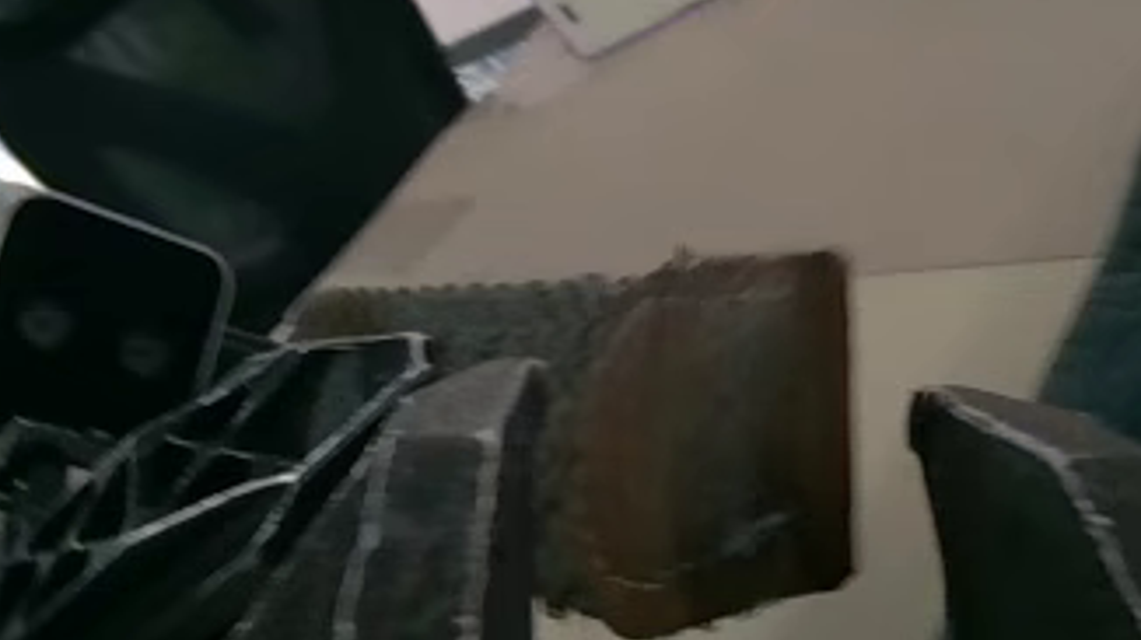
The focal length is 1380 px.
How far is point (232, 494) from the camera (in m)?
0.152
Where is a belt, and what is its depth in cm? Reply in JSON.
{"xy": [701, 421], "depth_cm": 12.8}
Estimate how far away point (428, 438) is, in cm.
8.1
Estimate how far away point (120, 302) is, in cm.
22.2
